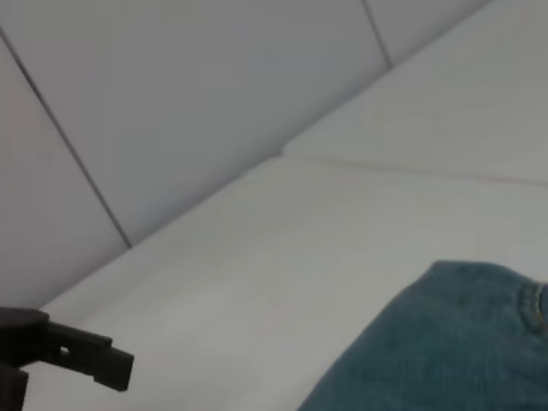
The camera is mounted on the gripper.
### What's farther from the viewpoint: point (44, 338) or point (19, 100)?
point (19, 100)

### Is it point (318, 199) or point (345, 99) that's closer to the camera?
point (318, 199)

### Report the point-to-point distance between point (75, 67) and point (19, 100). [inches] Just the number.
2.5

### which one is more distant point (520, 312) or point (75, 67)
point (75, 67)

